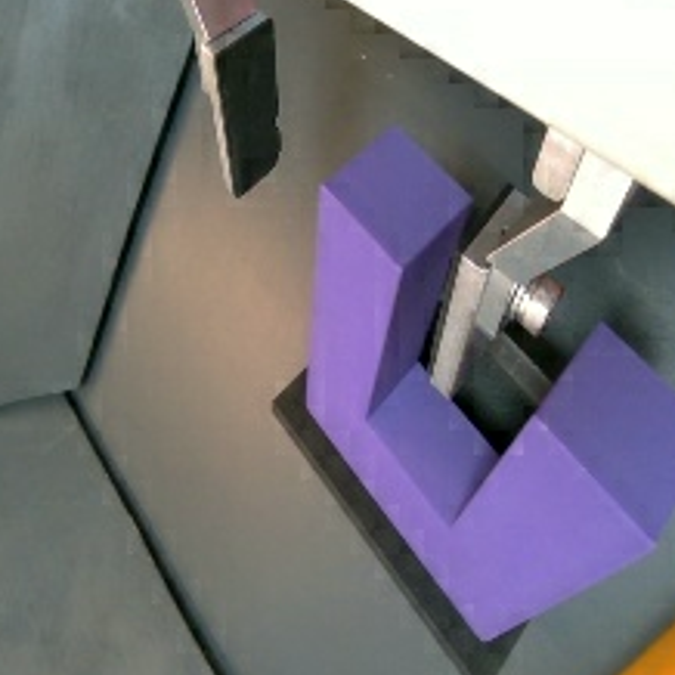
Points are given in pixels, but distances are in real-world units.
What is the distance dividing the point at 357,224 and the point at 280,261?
132 mm

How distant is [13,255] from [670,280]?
344 millimetres

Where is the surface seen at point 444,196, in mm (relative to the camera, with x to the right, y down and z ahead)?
(29, -29, 135)

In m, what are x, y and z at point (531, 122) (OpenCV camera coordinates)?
(0.075, -0.063, 0.193)

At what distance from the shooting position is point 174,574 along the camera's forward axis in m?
0.309

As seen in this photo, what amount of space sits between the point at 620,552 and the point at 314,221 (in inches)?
6.87

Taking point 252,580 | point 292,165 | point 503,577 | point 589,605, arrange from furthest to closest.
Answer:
point 252,580 > point 292,165 > point 589,605 > point 503,577

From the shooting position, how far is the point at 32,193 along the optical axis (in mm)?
284

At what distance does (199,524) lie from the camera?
0.968ft

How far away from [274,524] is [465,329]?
180 millimetres

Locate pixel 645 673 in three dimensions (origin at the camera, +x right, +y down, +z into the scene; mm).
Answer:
(108, 88, 170)

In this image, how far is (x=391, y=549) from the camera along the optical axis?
0.192 metres

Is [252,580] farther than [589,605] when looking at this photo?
Yes

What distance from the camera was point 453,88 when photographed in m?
0.207

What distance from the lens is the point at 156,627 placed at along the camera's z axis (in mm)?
294

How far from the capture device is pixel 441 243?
0.438 ft

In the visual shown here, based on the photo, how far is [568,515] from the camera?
4.48 inches

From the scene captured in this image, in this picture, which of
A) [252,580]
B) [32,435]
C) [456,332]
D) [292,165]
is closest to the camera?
[456,332]

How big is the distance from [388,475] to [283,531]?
4.13 inches

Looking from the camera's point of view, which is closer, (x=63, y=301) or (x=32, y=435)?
(x=63, y=301)

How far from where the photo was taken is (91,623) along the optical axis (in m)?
0.291

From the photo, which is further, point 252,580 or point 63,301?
point 63,301

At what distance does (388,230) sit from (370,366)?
40 mm
